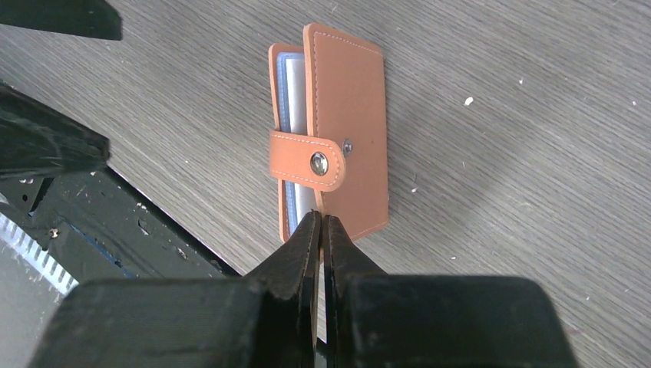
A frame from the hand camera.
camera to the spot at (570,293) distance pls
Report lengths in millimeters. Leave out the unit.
194
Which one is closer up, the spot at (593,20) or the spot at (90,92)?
spot at (593,20)
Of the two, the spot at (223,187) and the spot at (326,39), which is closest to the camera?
spot at (326,39)
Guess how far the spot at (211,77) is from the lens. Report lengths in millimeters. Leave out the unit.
240
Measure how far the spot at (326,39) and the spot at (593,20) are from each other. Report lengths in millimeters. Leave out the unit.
148
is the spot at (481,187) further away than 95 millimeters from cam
Yes.
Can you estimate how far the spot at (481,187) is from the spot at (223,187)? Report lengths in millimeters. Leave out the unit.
178
